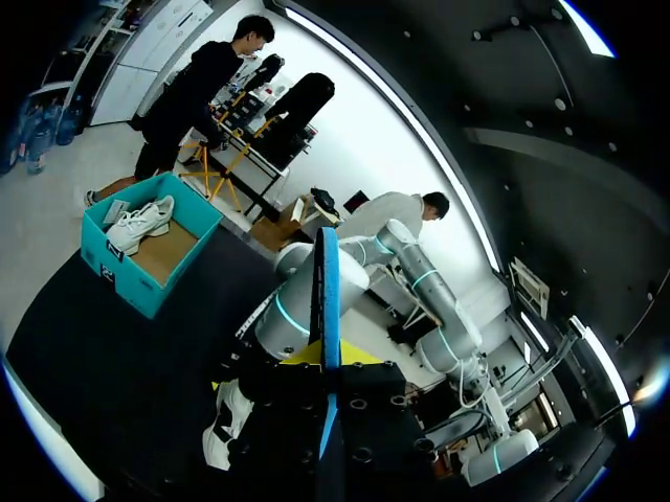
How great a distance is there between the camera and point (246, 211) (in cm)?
279.2

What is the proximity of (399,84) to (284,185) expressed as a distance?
2176 millimetres

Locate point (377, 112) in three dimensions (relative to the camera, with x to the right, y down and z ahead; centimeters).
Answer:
(62.1, -202.5, 258.9)

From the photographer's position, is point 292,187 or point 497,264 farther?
point 497,264

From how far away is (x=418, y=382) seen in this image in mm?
3128

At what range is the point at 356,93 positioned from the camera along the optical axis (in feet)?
7.999

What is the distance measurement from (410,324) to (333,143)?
3.392m

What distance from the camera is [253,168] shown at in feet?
9.598

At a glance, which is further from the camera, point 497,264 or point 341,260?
point 497,264

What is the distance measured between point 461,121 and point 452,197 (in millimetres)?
1342

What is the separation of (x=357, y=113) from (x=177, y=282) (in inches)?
118.70

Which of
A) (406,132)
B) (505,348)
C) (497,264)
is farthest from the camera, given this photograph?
(505,348)

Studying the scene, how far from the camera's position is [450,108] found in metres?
2.193

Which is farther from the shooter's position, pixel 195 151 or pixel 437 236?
pixel 437 236

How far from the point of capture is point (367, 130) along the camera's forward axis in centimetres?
271.9

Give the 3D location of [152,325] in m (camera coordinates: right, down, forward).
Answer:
(-0.450, 0.173, 0.394)

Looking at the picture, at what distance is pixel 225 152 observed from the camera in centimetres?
276.7

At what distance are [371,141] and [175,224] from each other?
2.852 metres

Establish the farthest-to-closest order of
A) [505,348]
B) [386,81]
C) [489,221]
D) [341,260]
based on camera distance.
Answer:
[505,348] > [489,221] > [386,81] > [341,260]

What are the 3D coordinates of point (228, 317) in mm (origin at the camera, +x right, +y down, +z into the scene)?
(-332, 194, 630)

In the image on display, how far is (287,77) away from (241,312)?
3.078 m

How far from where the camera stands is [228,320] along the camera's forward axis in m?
0.620

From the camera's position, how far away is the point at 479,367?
62.6cm
